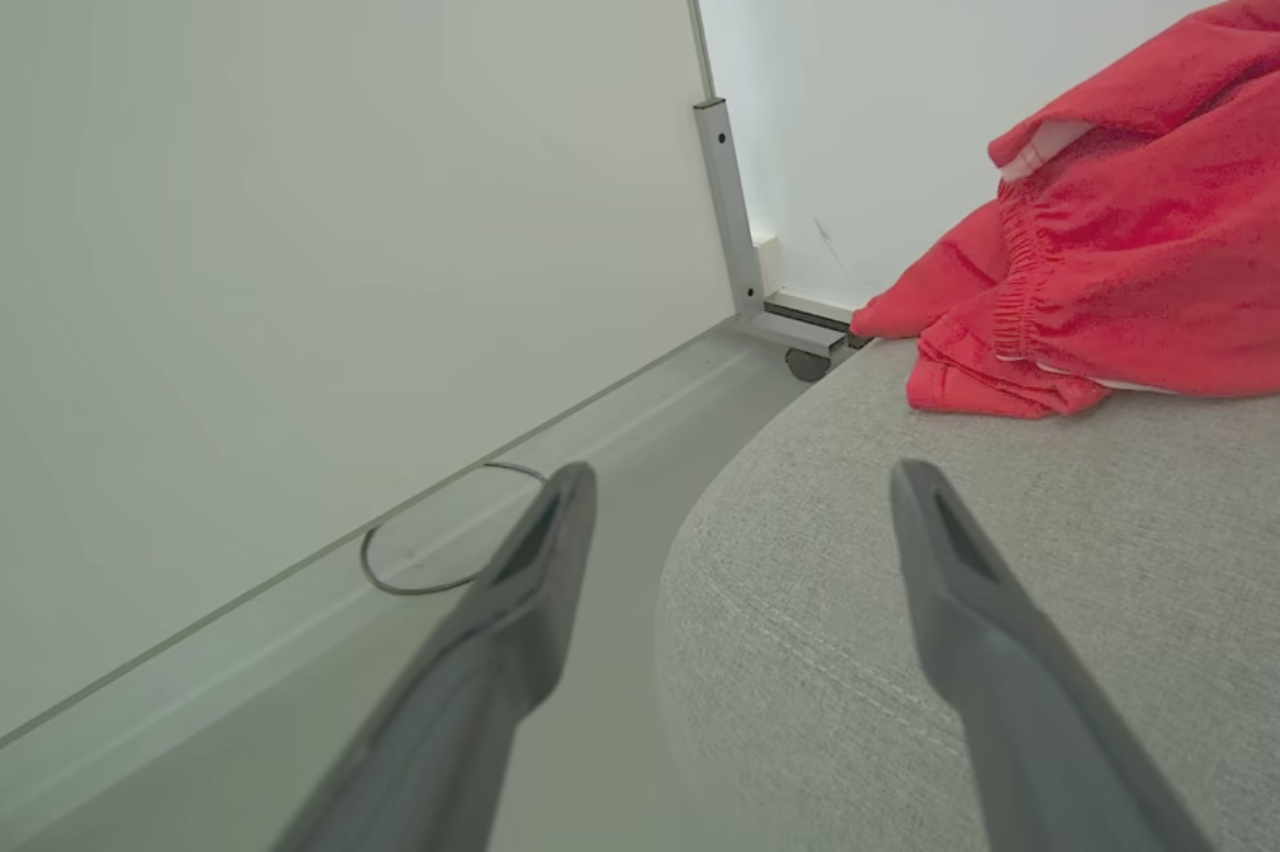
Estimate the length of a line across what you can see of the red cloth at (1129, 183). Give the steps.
Actual size ≈ 13.5 cm
Endpoints: (1110, 66), (1164, 388)
Apparent size = sqrt((1164 - 1110)^2 + (388 - 66)^2) = 326 px
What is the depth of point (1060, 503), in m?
0.286
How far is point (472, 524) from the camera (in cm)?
91.4
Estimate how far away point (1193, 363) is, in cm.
28.9
